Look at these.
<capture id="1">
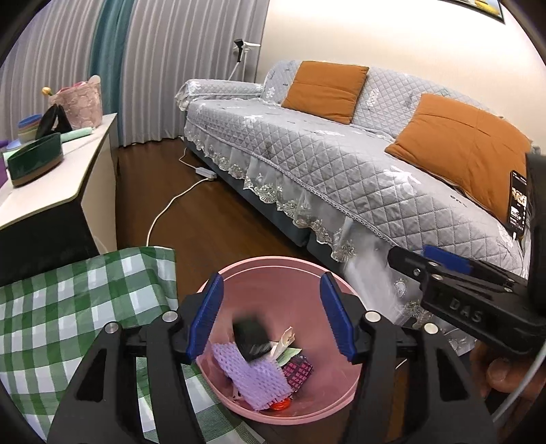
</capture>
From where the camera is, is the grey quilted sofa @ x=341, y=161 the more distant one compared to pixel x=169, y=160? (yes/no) no
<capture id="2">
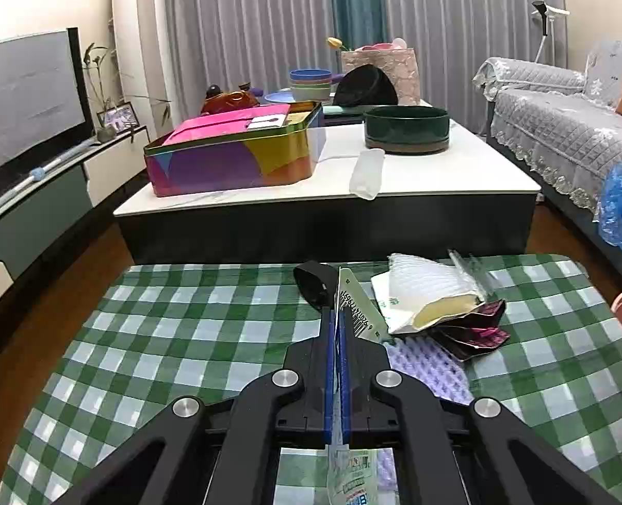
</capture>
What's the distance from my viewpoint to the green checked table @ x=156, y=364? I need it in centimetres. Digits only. 30.5
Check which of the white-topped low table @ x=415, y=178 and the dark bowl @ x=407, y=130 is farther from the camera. dark bowl
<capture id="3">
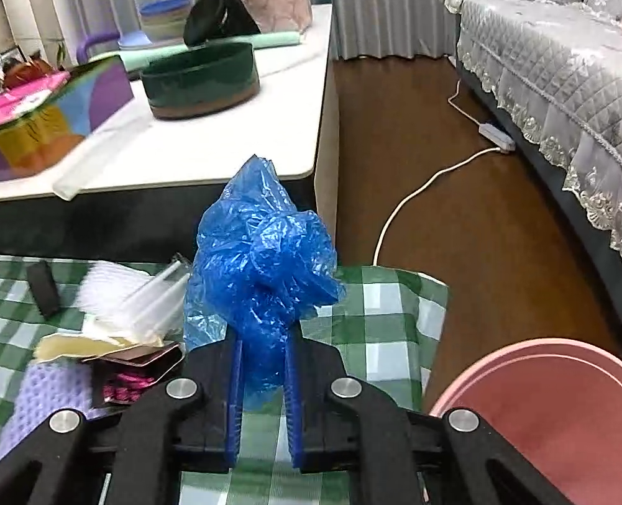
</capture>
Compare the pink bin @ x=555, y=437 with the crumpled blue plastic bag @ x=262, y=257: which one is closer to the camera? crumpled blue plastic bag
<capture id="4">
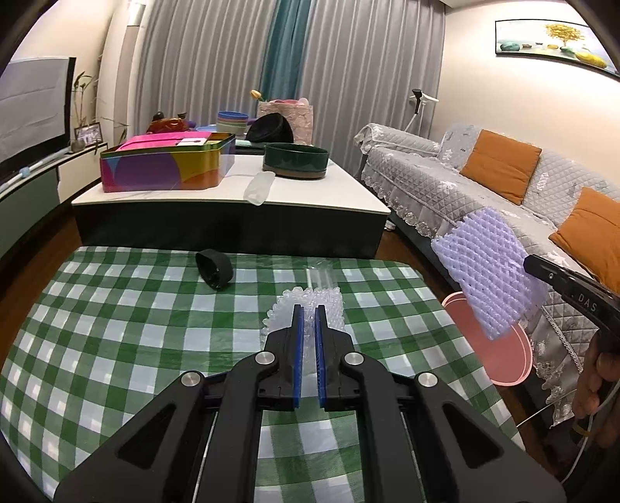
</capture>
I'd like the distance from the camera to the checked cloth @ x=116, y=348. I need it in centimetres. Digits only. 19.4
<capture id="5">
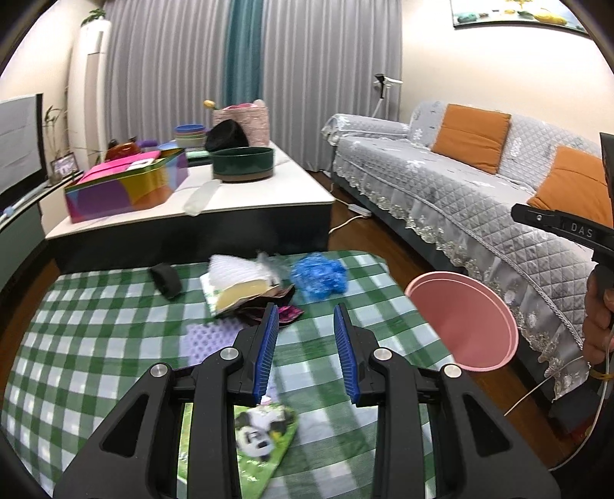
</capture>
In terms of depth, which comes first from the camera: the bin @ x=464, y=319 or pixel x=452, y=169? bin @ x=464, y=319
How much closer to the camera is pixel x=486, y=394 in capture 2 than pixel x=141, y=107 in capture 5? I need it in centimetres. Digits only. 122.3
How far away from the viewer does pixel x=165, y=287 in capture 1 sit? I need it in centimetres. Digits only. 24.4
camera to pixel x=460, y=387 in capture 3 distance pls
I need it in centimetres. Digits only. 28.4
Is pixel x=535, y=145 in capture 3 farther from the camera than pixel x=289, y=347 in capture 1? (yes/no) yes
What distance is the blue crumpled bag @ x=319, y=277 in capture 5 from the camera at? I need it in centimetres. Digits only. 33.3
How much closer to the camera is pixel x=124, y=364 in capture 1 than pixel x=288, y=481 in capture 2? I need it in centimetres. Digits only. 14.4
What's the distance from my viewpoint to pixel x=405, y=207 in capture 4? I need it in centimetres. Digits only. 117.9
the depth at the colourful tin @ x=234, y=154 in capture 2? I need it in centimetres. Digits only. 38.2
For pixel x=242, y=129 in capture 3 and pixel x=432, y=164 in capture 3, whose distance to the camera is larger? pixel x=432, y=164 in capture 3
